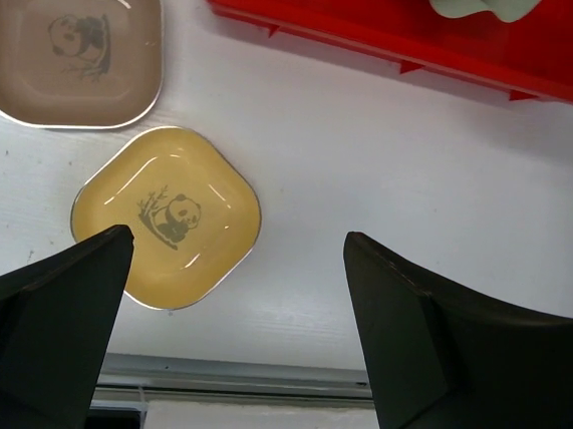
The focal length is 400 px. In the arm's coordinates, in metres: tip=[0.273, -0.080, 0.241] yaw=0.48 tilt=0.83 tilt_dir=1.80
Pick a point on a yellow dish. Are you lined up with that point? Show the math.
Yellow dish: pixel (190, 210)
Where the gripper would land if lowered vertically: (182, 188)
Offset right in the image ≈ 0.007 m
Offset up in the image ≈ -0.021 m
Image right, in the arm's axes = (cos(yaw), sin(yaw)) = (cos(0.48), sin(0.48)) = (0.887, 0.462)
Image up, in the arm's axes = (-sin(yaw), cos(yaw)) = (-0.462, 0.887)
Move = offset right · image right + offset up · image up = 0.007 · (0.887, 0.462) + (-0.021) · (-0.462, 0.887) = (0.016, -0.015) m
Goal = tip + move = (0.273, -0.080) + (0.016, -0.015) = (0.289, -0.095) m
Distance to move = √(0.016² + (-0.015)²) = 0.022 m
Lined up (within 0.02 m)? 0.022 ≥ 0.02, so no
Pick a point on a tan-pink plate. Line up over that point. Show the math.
Tan-pink plate: pixel (65, 20)
Where the gripper would land if lowered vertically: (182, 188)
Offset right in the image ≈ -0.098 m
Offset up in the image ≈ 0.146 m
Image right, in the arm's axes = (cos(yaw), sin(yaw)) = (cos(0.48), sin(0.48)) = (0.887, 0.462)
Image up, in the arm's axes = (-sin(yaw), cos(yaw)) = (-0.462, 0.887)
Move = offset right · image right + offset up · image up = -0.098 · (0.887, 0.462) + 0.146 · (-0.462, 0.887) = (-0.154, 0.084) m
Goal = tip + move = (0.273, -0.080) + (-0.154, 0.084) = (0.119, 0.004) m
Distance to move = √((-0.154)² + 0.084²) = 0.175 m
Lined up before moving (within 0.02 m)? 0.175 ≥ 0.02, so no
